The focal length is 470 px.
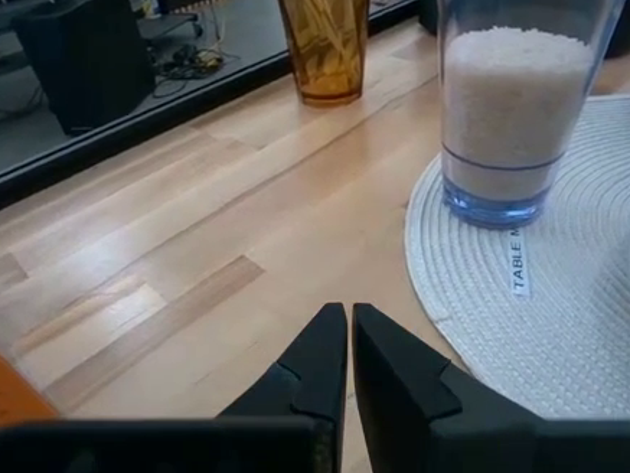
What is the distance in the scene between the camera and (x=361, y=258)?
270 millimetres

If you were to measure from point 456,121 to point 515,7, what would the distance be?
2.45 inches

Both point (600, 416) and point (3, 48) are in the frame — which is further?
point (3, 48)

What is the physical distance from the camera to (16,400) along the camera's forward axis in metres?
0.165

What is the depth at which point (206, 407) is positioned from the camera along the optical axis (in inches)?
8.10

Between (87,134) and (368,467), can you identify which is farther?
(87,134)

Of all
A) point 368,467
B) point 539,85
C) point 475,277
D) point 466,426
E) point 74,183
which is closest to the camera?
point 466,426

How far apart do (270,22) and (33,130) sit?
1.867 m

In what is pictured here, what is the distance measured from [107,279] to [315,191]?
0.145 m

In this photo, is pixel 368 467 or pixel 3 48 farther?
pixel 3 48

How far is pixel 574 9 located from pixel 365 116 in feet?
0.723

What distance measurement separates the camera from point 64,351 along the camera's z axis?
23.6 centimetres

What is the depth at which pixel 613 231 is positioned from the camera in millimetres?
266

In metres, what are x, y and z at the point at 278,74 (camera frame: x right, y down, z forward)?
(-0.037, -0.167, 0.482)

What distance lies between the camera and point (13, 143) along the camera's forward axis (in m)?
2.302

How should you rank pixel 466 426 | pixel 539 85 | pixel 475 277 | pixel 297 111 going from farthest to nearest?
1. pixel 297 111
2. pixel 475 277
3. pixel 539 85
4. pixel 466 426

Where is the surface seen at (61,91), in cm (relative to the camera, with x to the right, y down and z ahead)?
(-119.2, -68.1, 216.1)

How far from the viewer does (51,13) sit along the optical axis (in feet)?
6.585

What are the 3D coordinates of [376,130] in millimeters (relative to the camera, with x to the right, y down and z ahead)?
(50, -86, 382)

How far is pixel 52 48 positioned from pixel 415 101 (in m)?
2.141

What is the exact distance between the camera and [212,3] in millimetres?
3683

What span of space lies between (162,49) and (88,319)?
3377mm

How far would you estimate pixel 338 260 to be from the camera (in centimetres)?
27.0
